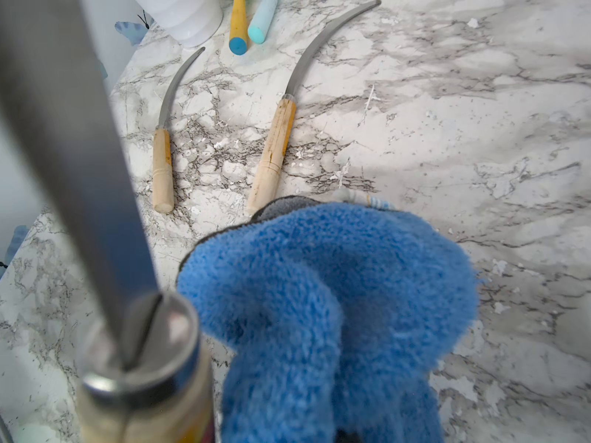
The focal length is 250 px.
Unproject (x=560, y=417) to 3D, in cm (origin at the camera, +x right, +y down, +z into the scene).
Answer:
(14.9, 10.3, 14.6)

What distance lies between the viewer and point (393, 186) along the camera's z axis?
22.2cm

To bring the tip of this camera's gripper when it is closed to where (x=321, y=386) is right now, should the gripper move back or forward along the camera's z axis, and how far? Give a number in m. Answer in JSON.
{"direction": "back", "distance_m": 0.040}

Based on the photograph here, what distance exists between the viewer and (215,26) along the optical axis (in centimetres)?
40.6

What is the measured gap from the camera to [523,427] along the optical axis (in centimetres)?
15.0

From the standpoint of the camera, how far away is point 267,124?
0.300 metres

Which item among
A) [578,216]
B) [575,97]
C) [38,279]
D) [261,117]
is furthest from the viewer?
[38,279]

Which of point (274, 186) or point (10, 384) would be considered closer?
point (274, 186)

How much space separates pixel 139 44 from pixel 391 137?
626mm

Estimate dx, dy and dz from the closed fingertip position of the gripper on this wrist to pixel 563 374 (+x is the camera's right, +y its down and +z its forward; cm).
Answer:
(15.9, 3.3, 5.6)

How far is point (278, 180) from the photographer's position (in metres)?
0.257

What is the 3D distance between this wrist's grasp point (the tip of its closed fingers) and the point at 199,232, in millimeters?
219

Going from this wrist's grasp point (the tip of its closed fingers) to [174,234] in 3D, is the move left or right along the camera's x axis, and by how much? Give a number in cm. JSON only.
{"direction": "left", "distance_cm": 14.4}

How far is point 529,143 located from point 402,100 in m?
0.105

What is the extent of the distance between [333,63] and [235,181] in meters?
0.175

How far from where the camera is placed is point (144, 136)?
0.387 metres

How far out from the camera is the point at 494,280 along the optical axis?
17.7cm

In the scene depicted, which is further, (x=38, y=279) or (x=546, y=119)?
(x=38, y=279)

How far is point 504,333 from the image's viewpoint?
0.166 meters

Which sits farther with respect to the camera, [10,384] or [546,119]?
[10,384]

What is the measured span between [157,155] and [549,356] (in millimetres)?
406

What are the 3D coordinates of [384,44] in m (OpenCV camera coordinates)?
(0.098, -0.184, 0.279)

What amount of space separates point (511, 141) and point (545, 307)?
0.116 meters

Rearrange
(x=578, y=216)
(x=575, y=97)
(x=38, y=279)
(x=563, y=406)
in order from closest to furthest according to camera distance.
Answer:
(x=563, y=406) < (x=578, y=216) < (x=575, y=97) < (x=38, y=279)

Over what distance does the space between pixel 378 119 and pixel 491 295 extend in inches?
6.59

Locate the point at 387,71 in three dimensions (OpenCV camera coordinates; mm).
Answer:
(97, -148, 264)

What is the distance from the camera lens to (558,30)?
0.714 feet
